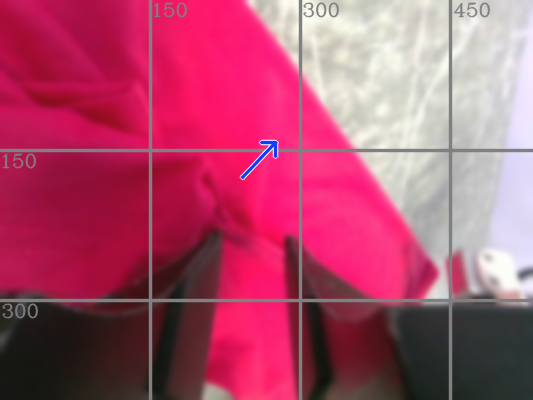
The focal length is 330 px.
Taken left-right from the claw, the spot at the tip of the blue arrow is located 1.1 centimeters to the right.
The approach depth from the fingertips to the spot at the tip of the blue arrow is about 6.9 centimeters.
